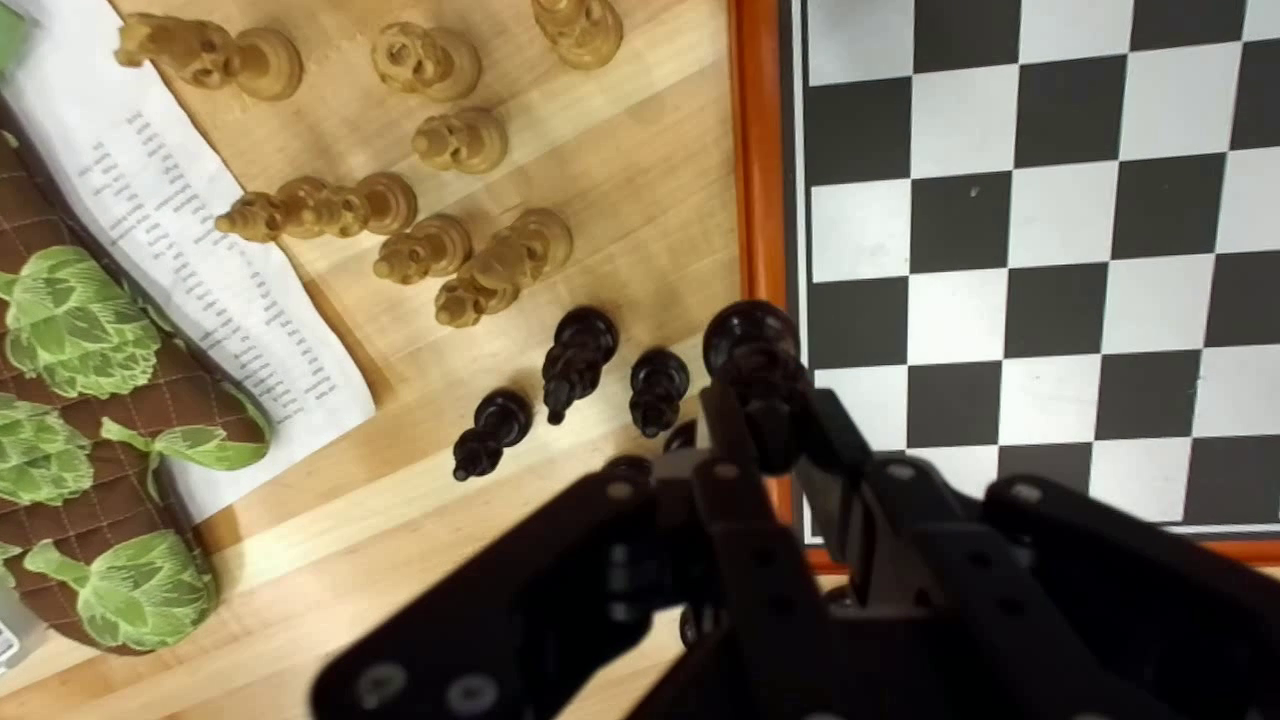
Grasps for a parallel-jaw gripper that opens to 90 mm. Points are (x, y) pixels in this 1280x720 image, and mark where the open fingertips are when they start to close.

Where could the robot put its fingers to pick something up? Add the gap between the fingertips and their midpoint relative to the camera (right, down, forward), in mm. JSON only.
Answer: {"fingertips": [[532, 353], [607, 398]], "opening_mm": 35, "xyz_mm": [-28, 6, 293]}

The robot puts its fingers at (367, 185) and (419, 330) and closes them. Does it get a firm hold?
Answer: No

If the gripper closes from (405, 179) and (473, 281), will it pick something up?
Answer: No

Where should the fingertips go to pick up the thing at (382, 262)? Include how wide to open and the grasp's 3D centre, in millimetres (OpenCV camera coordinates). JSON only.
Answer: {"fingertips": [[361, 239], [467, 270]], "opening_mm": 47, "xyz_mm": [-95, -44, 310]}

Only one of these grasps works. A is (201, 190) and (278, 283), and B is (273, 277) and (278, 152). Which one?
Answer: B

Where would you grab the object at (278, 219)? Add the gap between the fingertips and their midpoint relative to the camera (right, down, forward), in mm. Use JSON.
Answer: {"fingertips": [[254, 163], [284, 265]], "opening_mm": 43, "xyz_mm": [-157, -61, 311]}

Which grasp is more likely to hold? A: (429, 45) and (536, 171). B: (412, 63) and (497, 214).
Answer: B

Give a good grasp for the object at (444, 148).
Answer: [[448, 88], [457, 196]]

